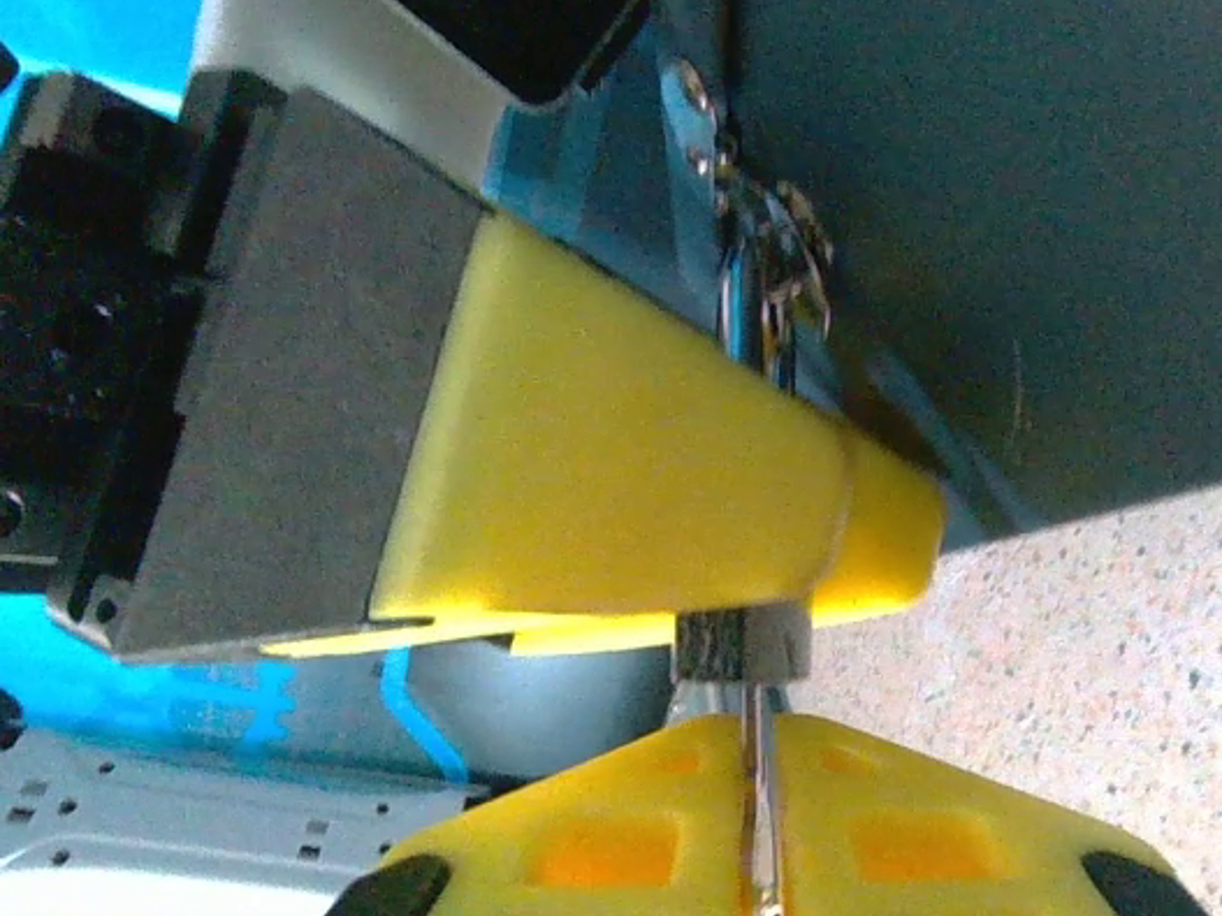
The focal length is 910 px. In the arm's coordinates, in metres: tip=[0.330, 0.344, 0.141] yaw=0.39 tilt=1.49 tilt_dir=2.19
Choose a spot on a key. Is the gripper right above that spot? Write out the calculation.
Key: at (754, 750)
Where the gripper would land: (758, 759)
Gap right in the image ≈ 0.011 m
Gap up in the image ≈ -0.005 m
Image right, in the arm's axes = (cos(yaw), sin(yaw)) = (cos(0.39), sin(0.39)) = (0.925, 0.380)
Image up, in the arm's axes = (-sin(yaw), cos(yaw)) = (-0.380, 0.925)
Move = gap right * image right + gap up * image up = 0.011 * (0.925, 0.380) + (-0.005) * (-0.380, 0.925) = (0.012, 0.000) m
Goal = tip + move = (0.330, 0.344) + (0.012, 0.000) = (0.342, 0.344) m
Length of the move = sqrt(0.012^2 + 0.000^2) = 0.012 m
Lined up (within 0.02 m)? 0.012 < 0.02, so yes
